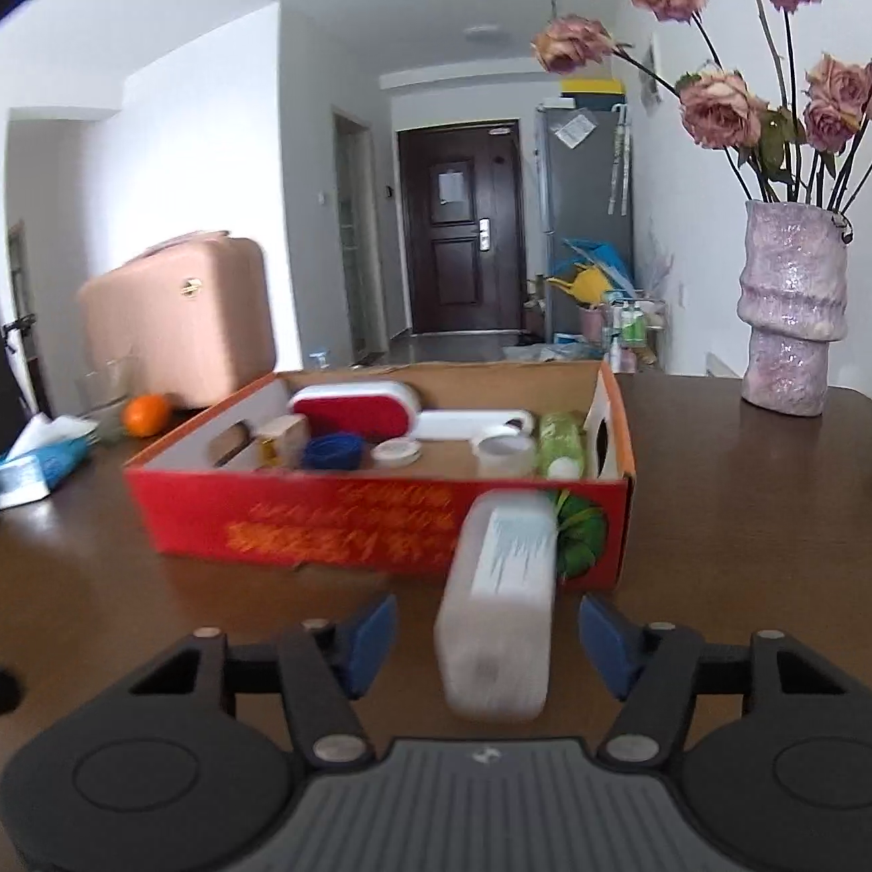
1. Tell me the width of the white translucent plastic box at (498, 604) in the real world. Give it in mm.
I'd say 39 millimetres.
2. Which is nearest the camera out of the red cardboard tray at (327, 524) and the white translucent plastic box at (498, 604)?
The white translucent plastic box is nearer the lens.
